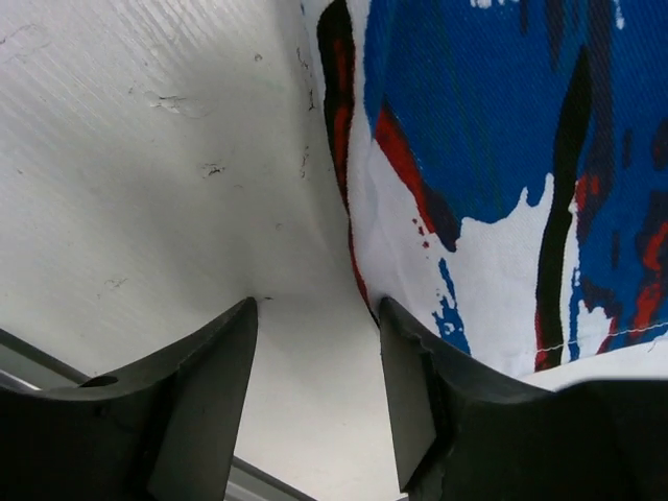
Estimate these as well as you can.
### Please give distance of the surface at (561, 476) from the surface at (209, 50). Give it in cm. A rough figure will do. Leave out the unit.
10

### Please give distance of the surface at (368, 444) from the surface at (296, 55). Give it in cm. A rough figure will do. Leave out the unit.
18

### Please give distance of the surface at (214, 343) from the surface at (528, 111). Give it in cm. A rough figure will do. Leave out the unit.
10

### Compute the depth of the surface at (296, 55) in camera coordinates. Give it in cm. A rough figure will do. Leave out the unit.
10

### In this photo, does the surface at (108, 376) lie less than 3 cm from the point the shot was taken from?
No.

